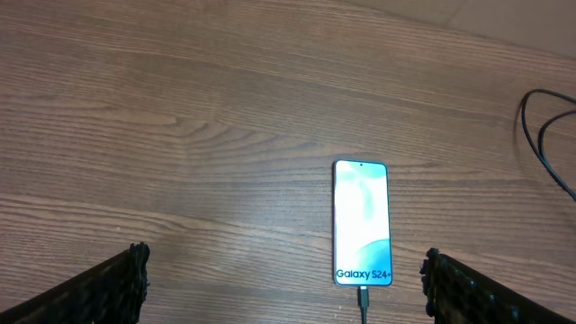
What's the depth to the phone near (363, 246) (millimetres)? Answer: 365 millimetres.
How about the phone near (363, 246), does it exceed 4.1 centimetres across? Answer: Yes.
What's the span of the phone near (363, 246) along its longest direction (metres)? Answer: 0.155 metres.
